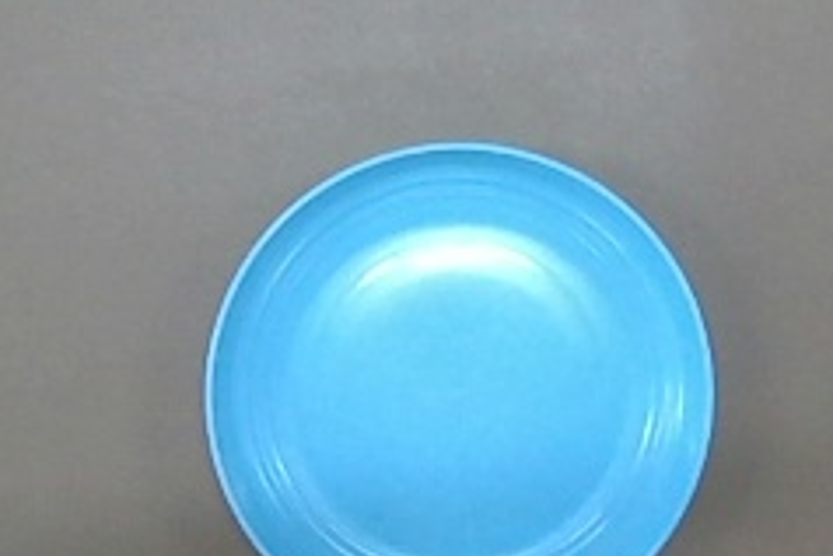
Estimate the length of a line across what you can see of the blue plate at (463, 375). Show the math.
Actual size ≈ 19.6 cm
Edges: (208, 395), (712, 395)
Size in the image = 712 - 208 = 504 px
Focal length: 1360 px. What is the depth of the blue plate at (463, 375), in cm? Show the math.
Depth = focal length * actual size / size in the image = 1360 * 19.6 / 504 = 52.9 cm
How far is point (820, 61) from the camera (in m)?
0.552
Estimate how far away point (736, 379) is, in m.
0.554
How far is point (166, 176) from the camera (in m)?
0.550
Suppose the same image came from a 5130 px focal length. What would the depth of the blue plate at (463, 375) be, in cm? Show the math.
Depth = focal length * actual size / size in the image = 5130 * 19.6 / 504 = 199.5 cm
